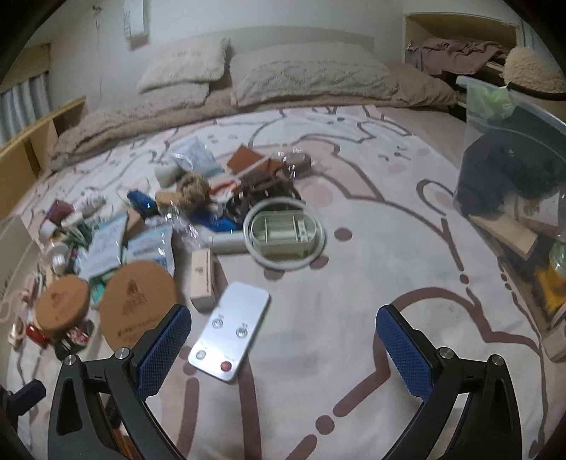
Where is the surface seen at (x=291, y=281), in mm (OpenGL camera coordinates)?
(6, -34, -193)

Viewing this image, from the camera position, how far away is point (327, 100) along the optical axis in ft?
2.142

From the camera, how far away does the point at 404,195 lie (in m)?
0.277

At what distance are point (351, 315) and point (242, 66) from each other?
98.1 cm

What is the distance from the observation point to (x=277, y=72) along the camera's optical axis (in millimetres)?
611

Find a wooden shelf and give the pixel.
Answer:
(42, 142)

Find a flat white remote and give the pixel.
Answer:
(230, 336)

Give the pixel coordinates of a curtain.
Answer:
(21, 103)

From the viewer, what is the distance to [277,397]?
0.123 meters

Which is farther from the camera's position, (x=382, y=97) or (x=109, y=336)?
(x=382, y=97)

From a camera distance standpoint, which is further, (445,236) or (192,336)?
(445,236)

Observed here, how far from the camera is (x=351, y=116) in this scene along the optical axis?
0.552 meters

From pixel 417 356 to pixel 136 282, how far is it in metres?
0.215

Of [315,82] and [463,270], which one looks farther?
[315,82]

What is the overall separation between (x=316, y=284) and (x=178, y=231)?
0.152m

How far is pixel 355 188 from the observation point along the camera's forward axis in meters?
0.293

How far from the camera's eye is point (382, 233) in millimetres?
227

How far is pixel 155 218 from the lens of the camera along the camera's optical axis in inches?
10.25

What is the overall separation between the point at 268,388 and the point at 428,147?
1.759 feet

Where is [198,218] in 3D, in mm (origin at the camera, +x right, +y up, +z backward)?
(-107, 32, -255)
